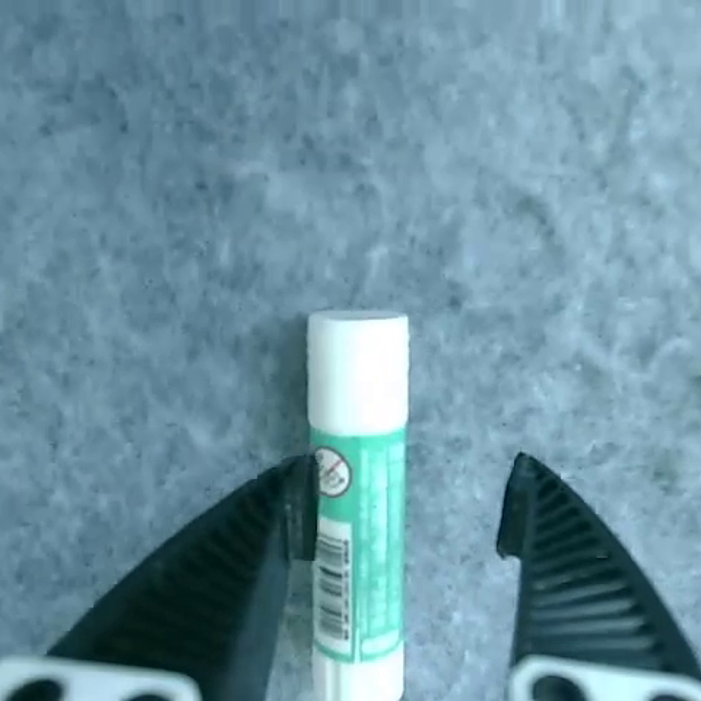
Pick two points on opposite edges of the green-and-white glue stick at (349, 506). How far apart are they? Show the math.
Physical size ≈ 1.7 cm
Opposite edges: (317, 506), (405, 506)
Size in the image = 405 - 317 = 88 px
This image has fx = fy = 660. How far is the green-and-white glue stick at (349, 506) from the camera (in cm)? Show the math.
Depth = focal length * physical size / size in the image = 660 * 1.7 / 88 = 12.8 cm
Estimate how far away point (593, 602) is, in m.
0.088
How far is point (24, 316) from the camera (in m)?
0.134
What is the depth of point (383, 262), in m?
0.136
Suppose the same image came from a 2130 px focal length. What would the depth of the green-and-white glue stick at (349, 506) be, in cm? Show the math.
Depth = focal length * physical size / size in the image = 2130 * 1.7 / 88 = 41.1 cm
